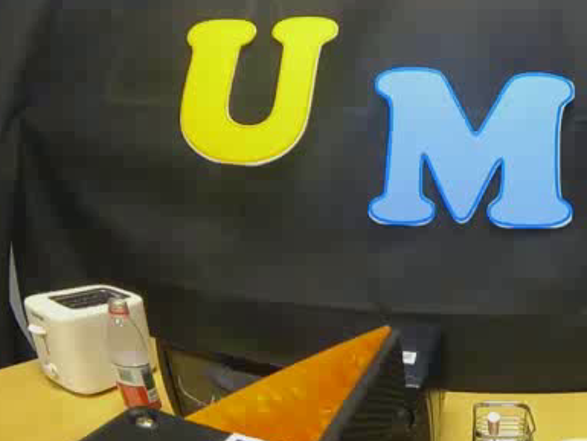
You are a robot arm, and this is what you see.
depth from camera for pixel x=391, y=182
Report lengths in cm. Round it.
81 cm
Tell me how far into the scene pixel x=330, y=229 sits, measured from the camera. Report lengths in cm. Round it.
85 cm
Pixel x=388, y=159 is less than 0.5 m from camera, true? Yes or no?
no
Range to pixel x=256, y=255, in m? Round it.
0.91 m
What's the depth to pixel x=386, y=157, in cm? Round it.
81 cm
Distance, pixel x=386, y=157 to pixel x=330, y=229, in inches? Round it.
7 in
